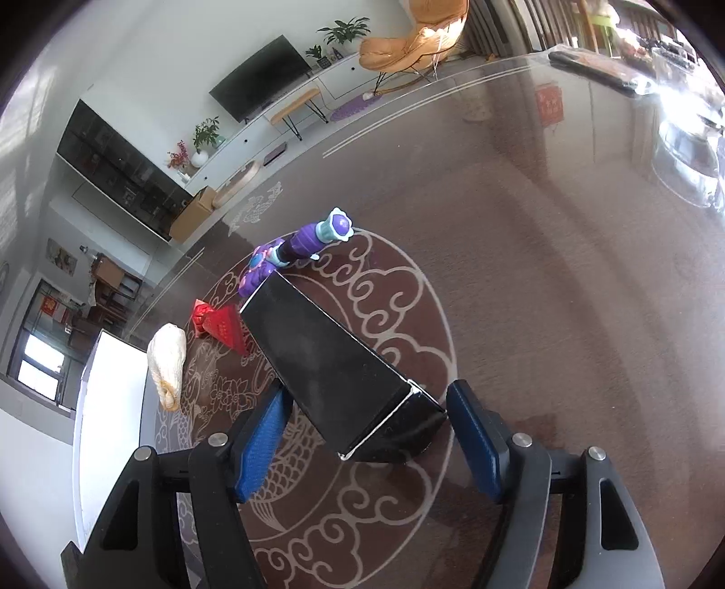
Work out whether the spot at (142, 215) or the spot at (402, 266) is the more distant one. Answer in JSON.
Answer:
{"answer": "spot at (142, 215)"}
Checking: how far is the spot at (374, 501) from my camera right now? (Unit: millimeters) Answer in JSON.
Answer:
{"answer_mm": 114}
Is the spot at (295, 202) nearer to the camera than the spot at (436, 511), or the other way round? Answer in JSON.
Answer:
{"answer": "spot at (436, 511)"}
